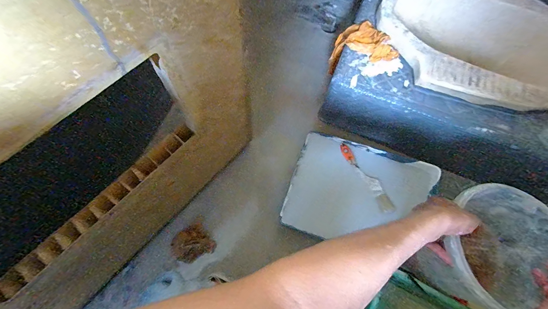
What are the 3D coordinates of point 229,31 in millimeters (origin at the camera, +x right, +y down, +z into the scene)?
(-59, -165, 338)

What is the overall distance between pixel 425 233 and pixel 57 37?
0.42 metres

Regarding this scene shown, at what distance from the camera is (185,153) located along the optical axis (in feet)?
1.56

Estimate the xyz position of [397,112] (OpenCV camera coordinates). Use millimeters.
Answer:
(307, -105, 631)

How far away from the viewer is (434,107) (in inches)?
23.64

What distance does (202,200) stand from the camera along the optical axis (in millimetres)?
685

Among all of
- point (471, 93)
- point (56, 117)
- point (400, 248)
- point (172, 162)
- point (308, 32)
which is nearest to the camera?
point (56, 117)

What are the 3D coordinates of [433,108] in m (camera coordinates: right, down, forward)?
(0.379, -0.110, 0.601)

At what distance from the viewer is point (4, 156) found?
217mm

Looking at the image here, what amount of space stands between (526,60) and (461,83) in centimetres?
31.7

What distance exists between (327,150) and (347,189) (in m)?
0.12

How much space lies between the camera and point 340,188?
27.57 inches

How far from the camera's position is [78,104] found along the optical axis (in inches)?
9.35

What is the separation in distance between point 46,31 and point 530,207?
716 mm

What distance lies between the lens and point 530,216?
1.519 ft

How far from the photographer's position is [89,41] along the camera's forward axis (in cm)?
20.9

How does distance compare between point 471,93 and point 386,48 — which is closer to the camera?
point 471,93

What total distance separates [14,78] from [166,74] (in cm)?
14.4

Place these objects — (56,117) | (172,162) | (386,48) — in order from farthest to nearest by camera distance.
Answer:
(386,48), (172,162), (56,117)

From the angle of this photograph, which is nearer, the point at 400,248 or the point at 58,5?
the point at 58,5

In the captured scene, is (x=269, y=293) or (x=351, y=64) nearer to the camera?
(x=269, y=293)

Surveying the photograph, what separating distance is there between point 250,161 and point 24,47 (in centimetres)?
56.7

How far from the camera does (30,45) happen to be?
17.8 cm
